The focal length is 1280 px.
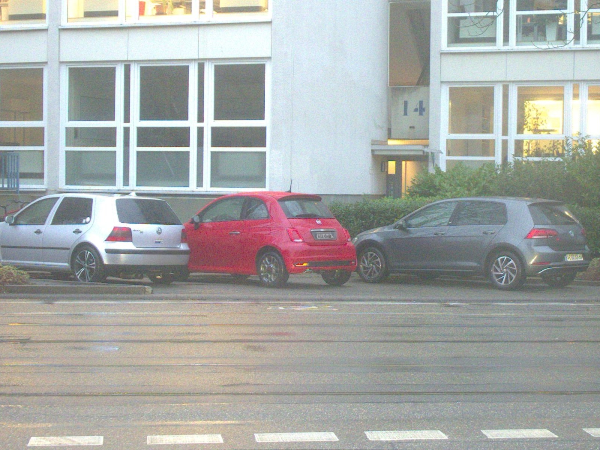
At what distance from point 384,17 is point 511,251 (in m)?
14.8

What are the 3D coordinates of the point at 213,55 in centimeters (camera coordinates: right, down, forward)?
(-190, -370, 2819)

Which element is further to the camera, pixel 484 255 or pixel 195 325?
pixel 484 255

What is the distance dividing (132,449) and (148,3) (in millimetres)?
21934

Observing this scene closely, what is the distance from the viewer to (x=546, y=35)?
33655 millimetres

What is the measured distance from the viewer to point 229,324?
14.4 metres

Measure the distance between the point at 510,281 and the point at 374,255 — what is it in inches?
106

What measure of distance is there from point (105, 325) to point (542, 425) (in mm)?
6551

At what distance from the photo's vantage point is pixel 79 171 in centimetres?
2974

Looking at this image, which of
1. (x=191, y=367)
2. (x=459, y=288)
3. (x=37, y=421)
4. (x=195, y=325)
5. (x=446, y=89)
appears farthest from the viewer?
(x=446, y=89)

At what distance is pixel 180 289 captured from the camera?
1933 centimetres

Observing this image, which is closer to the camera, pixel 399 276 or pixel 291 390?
pixel 291 390

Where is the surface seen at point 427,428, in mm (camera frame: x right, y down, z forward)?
(853, 1351, 8601)

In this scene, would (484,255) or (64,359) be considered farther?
(484,255)

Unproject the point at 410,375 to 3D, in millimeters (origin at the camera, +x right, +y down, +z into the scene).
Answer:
(936, 1264, 10895)

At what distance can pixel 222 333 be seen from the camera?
44.3 feet

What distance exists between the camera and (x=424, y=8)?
35.9 m

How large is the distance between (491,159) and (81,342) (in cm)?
2173

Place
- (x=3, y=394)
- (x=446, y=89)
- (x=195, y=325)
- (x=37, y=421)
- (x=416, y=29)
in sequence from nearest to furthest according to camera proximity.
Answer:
(x=37, y=421)
(x=3, y=394)
(x=195, y=325)
(x=446, y=89)
(x=416, y=29)

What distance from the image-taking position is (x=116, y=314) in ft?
51.4

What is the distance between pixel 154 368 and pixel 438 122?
24.3 m

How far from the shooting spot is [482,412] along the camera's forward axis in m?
9.21

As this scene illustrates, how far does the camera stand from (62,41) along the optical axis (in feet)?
96.7
